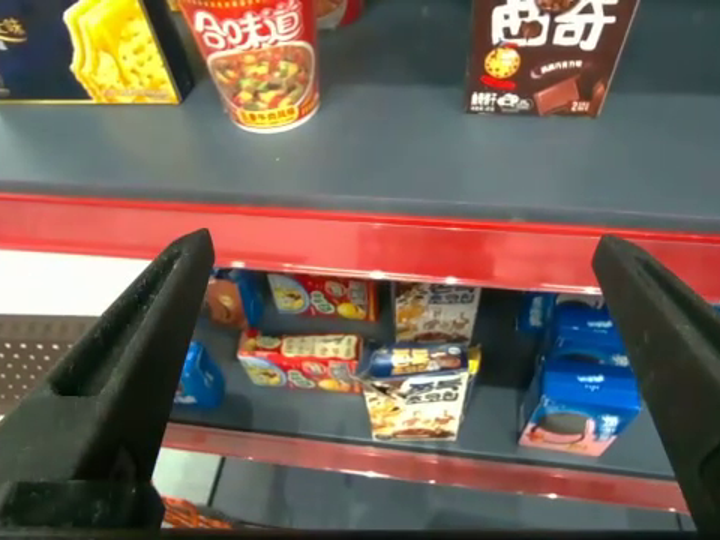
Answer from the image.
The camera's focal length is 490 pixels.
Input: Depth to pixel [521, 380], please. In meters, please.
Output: 0.641 meters
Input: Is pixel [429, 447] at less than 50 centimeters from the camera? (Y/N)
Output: N
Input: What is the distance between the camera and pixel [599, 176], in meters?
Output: 0.297 meters
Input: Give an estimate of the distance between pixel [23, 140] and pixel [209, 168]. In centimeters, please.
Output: 14.6 centimeters
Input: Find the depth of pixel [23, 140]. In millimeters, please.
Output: 350 millimeters
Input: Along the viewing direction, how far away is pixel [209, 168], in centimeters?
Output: 31.8 centimeters
